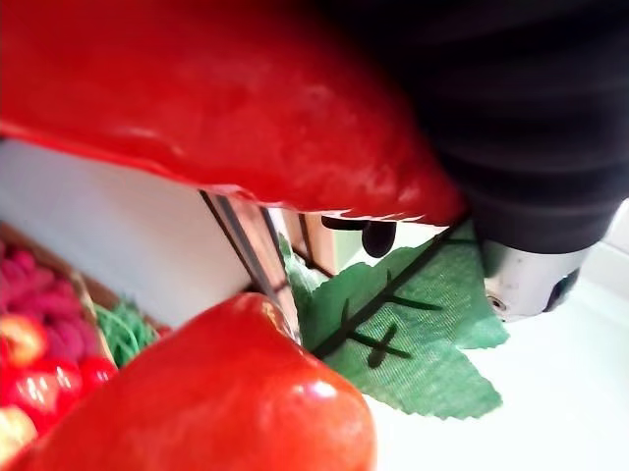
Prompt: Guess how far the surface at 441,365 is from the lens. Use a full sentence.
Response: In camera coordinates, the surface at 441,365 has a depth of 100 mm.

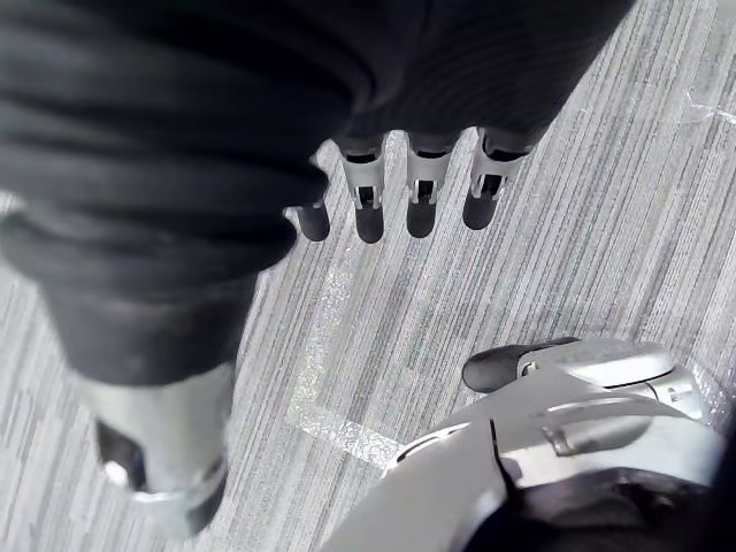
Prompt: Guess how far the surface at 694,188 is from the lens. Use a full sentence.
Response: In camera coordinates, the surface at 694,188 has a depth of 498 mm.

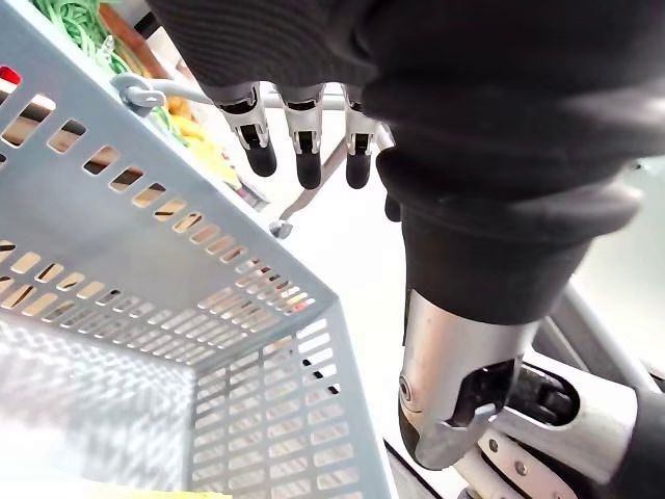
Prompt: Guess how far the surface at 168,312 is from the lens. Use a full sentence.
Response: In camera coordinates, the surface at 168,312 has a depth of 257 mm.

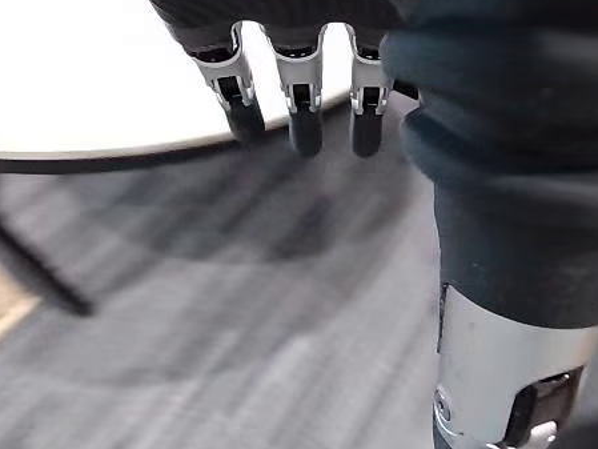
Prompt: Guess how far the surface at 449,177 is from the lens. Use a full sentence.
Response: In camera coordinates, the surface at 449,177 has a depth of 63 mm.

